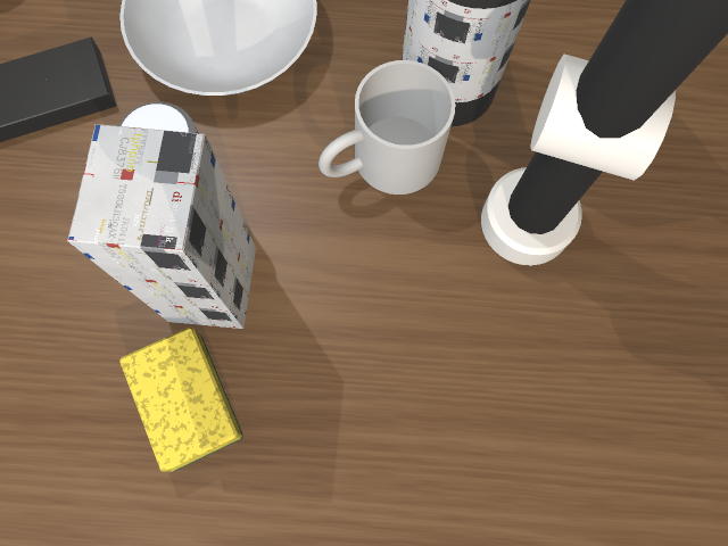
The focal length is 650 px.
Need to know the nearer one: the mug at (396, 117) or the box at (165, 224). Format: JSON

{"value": "box"}

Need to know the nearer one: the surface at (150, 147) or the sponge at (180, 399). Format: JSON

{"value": "surface at (150, 147)"}

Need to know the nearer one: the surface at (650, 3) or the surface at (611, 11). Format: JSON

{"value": "surface at (650, 3)"}

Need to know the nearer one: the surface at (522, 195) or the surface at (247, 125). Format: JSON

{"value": "surface at (522, 195)"}

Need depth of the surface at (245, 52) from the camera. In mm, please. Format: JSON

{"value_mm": 595}

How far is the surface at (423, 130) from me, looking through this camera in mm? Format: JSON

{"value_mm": 574}

